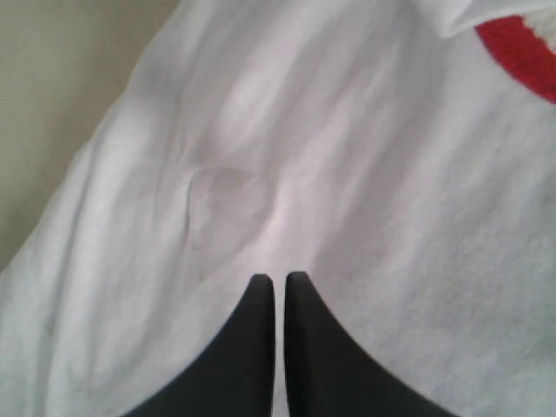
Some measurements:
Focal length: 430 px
Camera-to-point at (x=248, y=56) range, in inches?

6

Which one is closer to the lens, the point at (x=138, y=354) or the point at (x=410, y=393), in this image?

point at (x=410, y=393)

Does the gap between the lens and the point at (x=117, y=172) exceed 3.3 inches? Answer yes or no.

Yes.

What's the distance from my viewpoint to the point at (x=549, y=198), in inches?

4

How far is the point at (x=273, y=16) from where the picture was taken, in inches?

6

Give me the range from the camera to the point at (x=498, y=234). Measure in inches.

5

